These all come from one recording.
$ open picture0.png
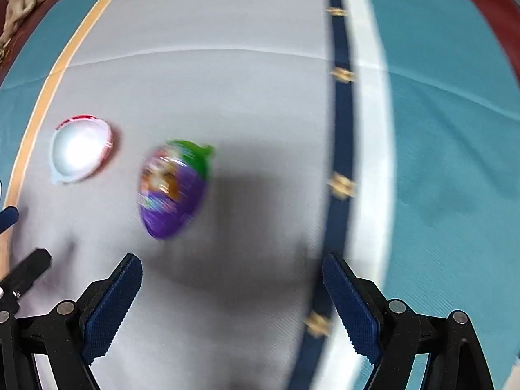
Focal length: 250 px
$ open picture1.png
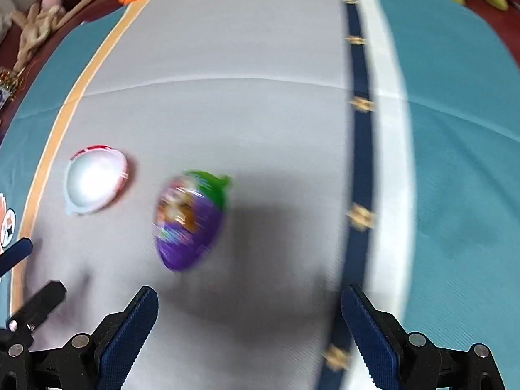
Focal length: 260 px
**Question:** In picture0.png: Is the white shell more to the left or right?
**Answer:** left

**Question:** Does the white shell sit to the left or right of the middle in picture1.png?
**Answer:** left

